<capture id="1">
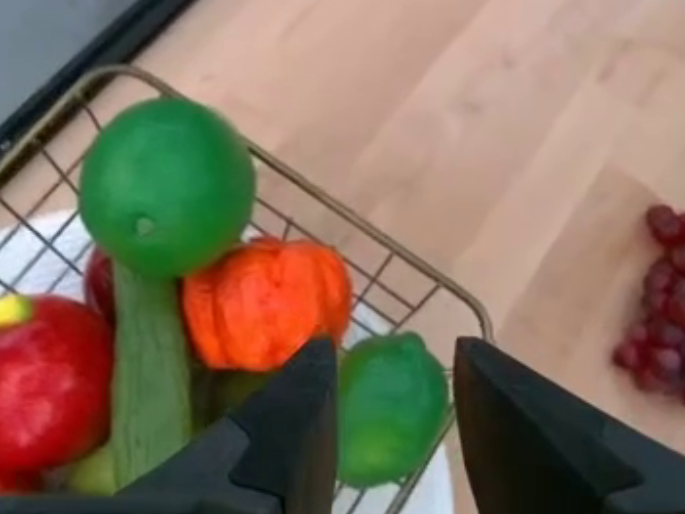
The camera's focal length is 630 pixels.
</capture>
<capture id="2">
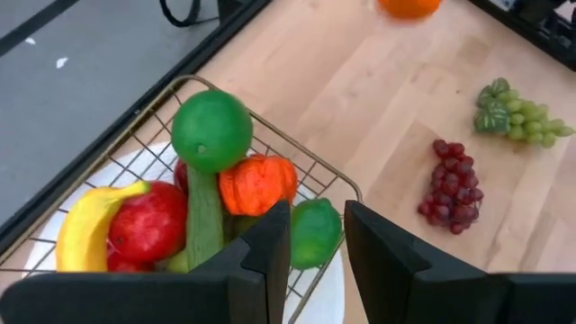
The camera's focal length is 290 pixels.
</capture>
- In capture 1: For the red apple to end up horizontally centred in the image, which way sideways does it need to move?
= right
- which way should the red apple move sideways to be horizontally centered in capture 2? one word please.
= right
